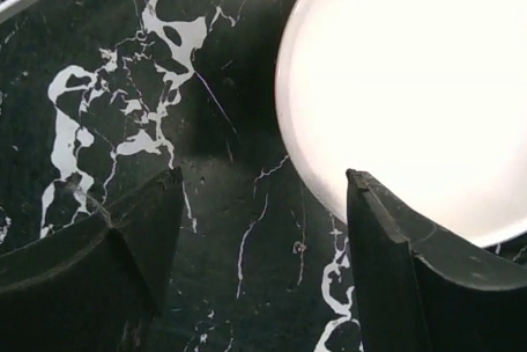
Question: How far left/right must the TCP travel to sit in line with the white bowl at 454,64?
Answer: right: 0.070 meters

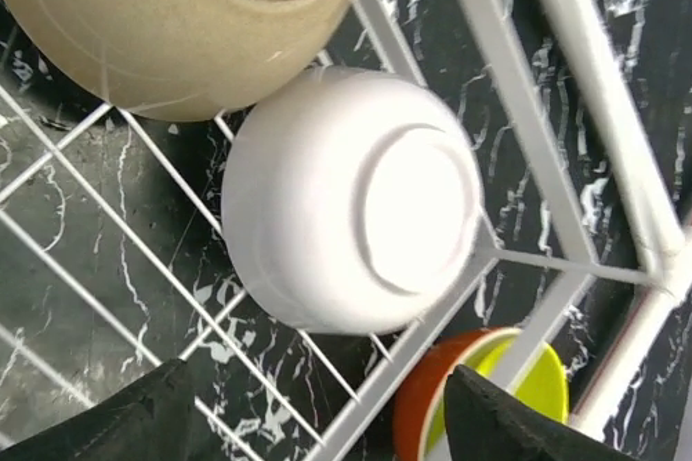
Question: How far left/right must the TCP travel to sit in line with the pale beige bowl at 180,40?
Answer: left: 0.037 meters

